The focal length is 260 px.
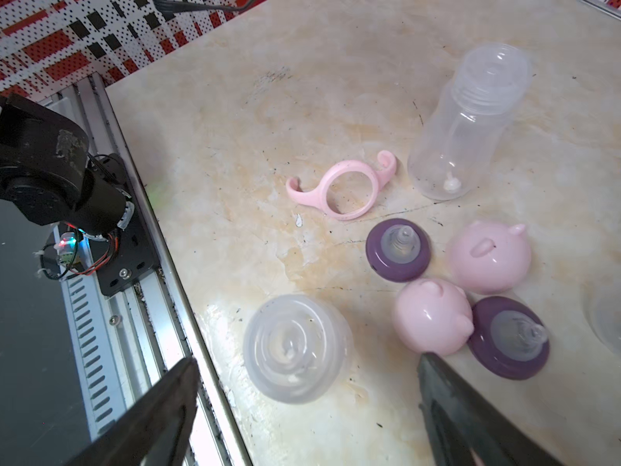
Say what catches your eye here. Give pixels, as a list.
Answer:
- pink handle ring (345, 188)

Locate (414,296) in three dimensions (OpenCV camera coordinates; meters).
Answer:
(0.093, 0.053, 0.238)

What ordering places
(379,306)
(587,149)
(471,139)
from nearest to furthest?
(471,139) < (379,306) < (587,149)

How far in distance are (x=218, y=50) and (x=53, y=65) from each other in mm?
279

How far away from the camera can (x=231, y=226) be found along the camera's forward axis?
1.080 ft

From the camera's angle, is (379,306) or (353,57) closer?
(379,306)

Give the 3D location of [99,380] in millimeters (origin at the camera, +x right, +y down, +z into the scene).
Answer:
(-225, 146, 274)

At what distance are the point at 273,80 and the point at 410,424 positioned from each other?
454mm

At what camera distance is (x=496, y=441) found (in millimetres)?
61

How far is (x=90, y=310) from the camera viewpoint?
11.89 inches

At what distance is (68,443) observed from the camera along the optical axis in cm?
25.4

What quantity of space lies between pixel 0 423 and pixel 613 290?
639 millimetres

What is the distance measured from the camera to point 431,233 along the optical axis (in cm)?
30.3

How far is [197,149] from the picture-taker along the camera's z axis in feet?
1.247

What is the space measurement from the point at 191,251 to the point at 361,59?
37.1cm

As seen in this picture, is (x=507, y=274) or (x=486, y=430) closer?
(x=486, y=430)

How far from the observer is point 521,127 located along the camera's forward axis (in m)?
0.341

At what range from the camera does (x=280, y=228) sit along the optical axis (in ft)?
1.055
